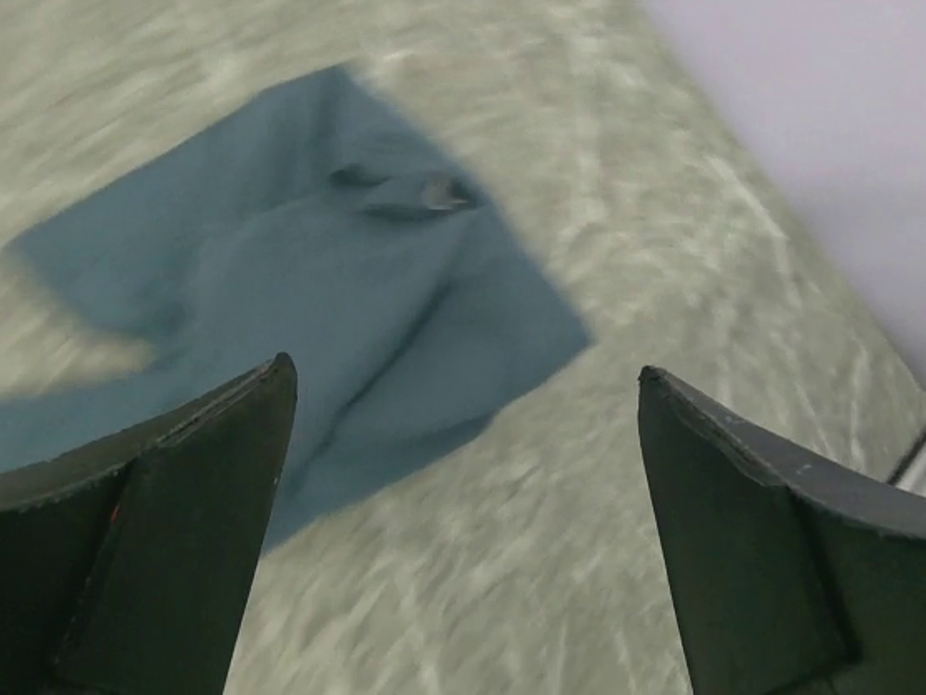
Input: Is the blue cloth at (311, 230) left or right of the gripper, and by how much?
A: 12cm to the right
B: 12cm to the left
Output: B
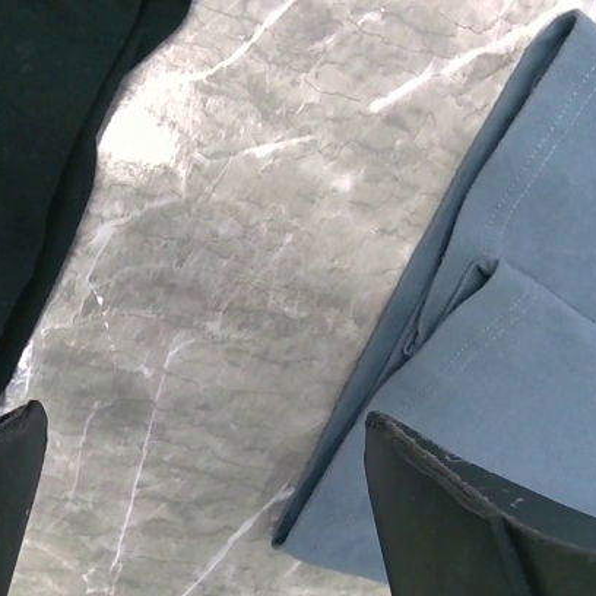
Input: Is the cloth at (530, 344) left or right of the gripper, and by how much?
A: 12cm to the right
B: 12cm to the left
Output: A
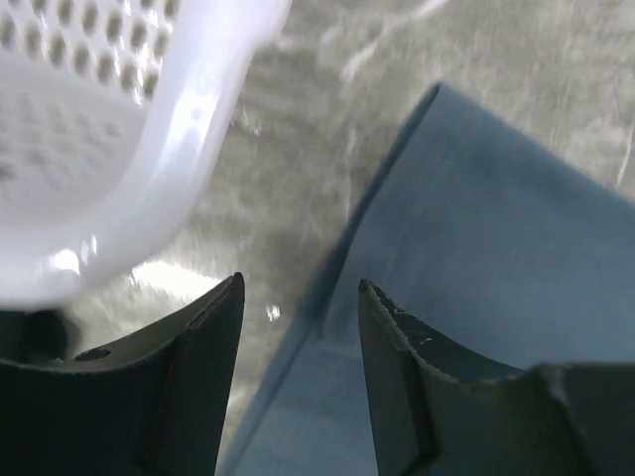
Input: Is the blue cloth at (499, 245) left or right of the gripper, and by how much?
A: 9cm to the left
B: 9cm to the right
Output: B
